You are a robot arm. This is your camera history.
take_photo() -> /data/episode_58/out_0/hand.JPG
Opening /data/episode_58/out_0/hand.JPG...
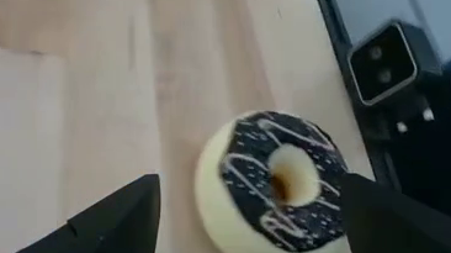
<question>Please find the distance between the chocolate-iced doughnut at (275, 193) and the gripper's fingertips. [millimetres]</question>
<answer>75</answer>
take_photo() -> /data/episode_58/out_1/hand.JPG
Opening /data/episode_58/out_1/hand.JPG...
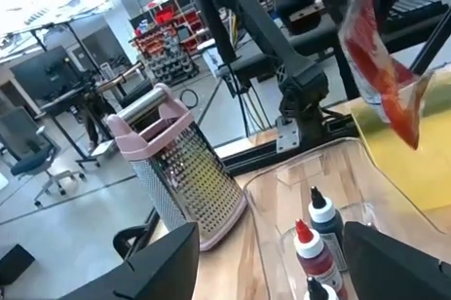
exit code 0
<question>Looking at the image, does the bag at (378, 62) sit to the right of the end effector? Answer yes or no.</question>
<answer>yes</answer>
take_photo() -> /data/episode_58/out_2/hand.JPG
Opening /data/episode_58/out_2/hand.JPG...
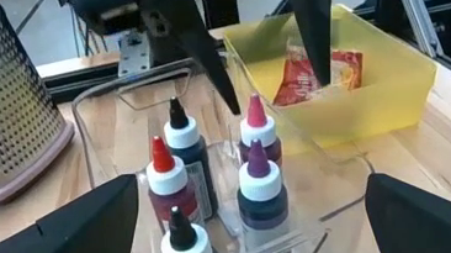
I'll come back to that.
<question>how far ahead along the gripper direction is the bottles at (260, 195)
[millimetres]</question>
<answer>129</answer>
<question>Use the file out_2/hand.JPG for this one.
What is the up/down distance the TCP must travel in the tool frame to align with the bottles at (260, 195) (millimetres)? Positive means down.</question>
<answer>79</answer>
